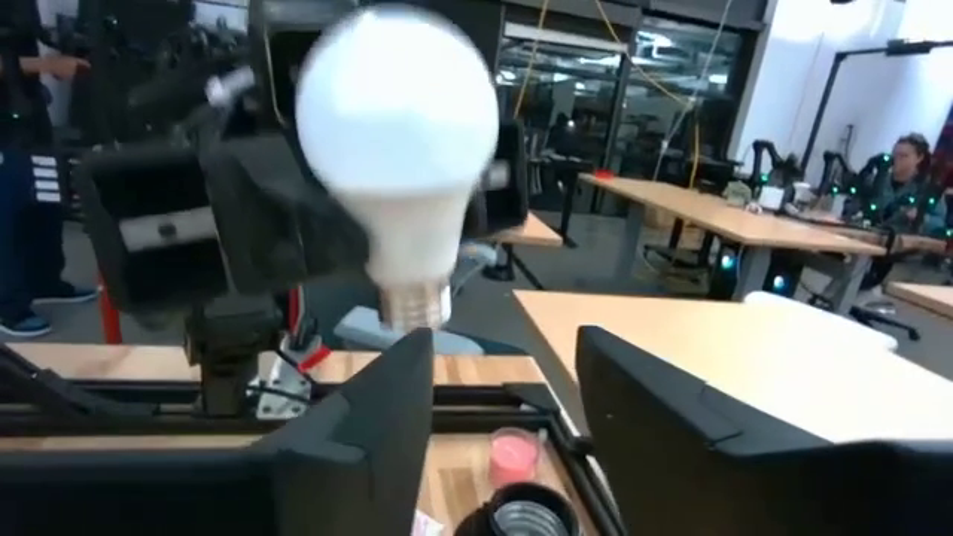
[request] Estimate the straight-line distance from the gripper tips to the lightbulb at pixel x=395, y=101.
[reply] 0.067 meters
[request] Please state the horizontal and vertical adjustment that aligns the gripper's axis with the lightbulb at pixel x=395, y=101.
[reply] left by 0.030 meters / up by 0.051 meters
